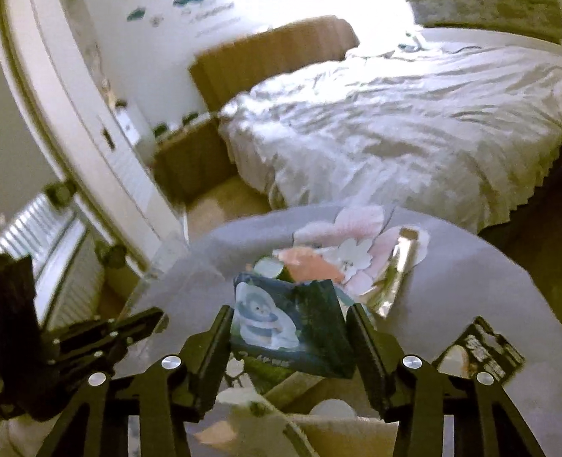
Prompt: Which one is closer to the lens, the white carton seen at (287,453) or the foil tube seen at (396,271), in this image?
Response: The white carton, it seems.

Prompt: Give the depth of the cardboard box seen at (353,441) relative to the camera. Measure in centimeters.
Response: Maybe 11.7 centimeters.

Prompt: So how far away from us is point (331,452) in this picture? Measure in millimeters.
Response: Roughly 116 millimeters.

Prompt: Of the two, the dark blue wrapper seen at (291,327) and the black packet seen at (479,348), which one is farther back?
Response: The black packet is farther.

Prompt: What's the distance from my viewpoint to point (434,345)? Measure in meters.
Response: I'd say 0.166 meters.

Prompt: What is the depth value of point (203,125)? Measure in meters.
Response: 1.783 meters.

